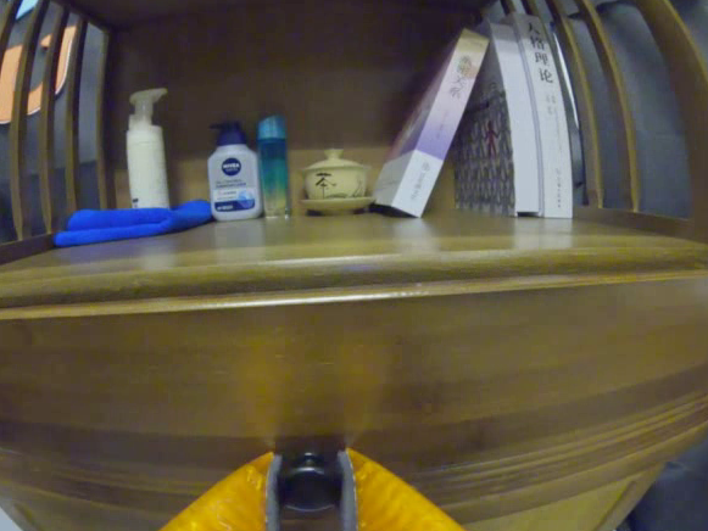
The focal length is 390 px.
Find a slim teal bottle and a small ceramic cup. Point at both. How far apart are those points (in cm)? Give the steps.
Slim teal bottle: at (269, 129), depth ~ 41.6 cm
Small ceramic cup: at (334, 178), depth ~ 40.0 cm
Offset across the image ~ 10.8 cm
Depth offset = 41.6 - 40.0 = 1.6 cm
Distance = sqrt(offset across the image**2 + depth offset**2) = sqrt(10.8**2 + 1.6**2) = 10.9 cm
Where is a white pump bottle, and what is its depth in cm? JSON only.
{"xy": [144, 135], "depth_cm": 38.1}
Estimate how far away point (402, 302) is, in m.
0.135
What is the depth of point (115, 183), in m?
0.467
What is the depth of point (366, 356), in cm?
14.2
